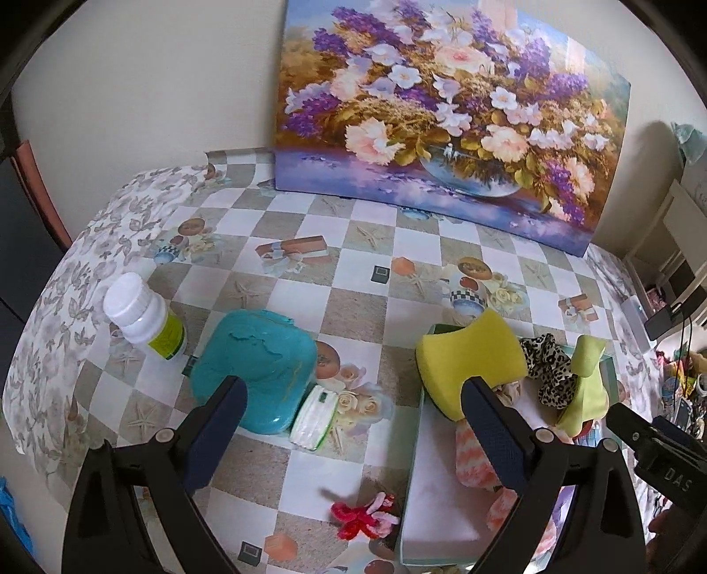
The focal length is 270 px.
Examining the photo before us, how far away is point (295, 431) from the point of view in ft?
0.557

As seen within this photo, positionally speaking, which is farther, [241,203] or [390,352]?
[241,203]

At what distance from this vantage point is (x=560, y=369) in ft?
0.694

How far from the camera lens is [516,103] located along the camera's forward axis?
0.260 metres

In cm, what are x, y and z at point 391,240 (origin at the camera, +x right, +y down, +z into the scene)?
(5.4, -8.6, 36.2)

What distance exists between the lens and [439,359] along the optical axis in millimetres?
206

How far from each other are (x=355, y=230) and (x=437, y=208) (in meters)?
0.143

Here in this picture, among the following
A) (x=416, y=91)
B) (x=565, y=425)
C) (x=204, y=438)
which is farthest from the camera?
(x=416, y=91)

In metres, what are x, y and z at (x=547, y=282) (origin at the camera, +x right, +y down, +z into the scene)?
(0.302, -0.032, 0.340)

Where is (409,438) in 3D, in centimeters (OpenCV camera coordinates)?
(5.4, 12.6, 22.6)

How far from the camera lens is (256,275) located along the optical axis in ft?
1.052

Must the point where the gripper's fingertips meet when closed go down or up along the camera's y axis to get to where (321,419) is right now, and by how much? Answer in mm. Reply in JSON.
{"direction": "down", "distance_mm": 46}

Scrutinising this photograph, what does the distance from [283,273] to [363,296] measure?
10.2 cm

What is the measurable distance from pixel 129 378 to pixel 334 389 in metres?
0.246

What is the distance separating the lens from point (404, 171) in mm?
371

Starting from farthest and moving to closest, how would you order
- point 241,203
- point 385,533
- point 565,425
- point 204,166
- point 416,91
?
1. point 204,166
2. point 241,203
3. point 416,91
4. point 565,425
5. point 385,533

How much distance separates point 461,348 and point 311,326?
15.4 centimetres

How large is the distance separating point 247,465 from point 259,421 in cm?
9.5

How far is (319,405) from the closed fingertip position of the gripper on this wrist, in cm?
6.7

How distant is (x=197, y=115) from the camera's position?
15.79 inches

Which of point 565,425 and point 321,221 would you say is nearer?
point 565,425

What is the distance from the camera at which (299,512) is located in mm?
182

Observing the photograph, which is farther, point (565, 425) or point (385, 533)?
point (565, 425)

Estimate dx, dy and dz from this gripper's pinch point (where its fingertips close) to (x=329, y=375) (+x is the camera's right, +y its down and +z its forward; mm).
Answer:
(-22, 36, 128)

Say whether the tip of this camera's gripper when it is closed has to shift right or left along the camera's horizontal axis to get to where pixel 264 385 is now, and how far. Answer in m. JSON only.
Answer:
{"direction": "left", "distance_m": 0.057}

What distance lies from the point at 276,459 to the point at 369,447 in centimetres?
8.6

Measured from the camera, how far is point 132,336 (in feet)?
0.619
